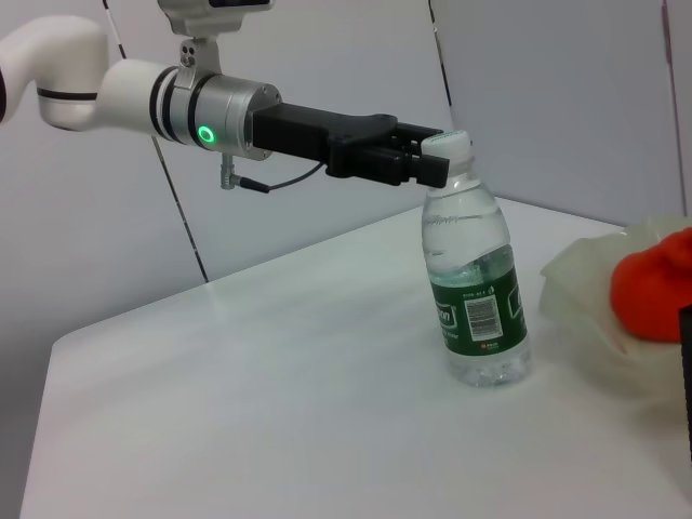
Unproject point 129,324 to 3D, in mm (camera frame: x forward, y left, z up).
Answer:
(775, 264, -75)

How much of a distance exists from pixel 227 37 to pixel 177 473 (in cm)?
53.8

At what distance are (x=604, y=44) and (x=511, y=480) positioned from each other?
43.3 cm

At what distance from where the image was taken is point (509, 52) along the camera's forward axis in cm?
76.0

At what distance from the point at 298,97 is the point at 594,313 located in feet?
1.662

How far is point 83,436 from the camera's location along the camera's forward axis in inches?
21.57

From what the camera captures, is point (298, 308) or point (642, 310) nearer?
point (642, 310)

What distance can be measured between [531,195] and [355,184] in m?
0.237

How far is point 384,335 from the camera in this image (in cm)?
58.3

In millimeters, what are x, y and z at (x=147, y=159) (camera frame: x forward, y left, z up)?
(796, 249, 123)

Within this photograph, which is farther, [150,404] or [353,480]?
[150,404]

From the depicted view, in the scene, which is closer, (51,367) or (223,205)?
(51,367)

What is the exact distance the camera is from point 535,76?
0.729m

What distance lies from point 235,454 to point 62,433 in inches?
7.54

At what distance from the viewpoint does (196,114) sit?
1.522 feet

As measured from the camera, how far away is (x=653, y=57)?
0.568 meters

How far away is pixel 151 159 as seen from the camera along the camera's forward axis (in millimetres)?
798

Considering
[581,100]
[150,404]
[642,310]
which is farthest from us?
[581,100]

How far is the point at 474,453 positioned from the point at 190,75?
0.317 meters

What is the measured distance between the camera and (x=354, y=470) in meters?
0.415

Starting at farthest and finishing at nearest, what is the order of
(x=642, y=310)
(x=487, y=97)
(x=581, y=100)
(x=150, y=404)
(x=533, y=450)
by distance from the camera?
(x=487, y=97)
(x=581, y=100)
(x=150, y=404)
(x=642, y=310)
(x=533, y=450)

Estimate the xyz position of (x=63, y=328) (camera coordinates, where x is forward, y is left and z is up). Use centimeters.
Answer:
(80.6, 35.4, -8.2)

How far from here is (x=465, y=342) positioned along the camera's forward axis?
451mm
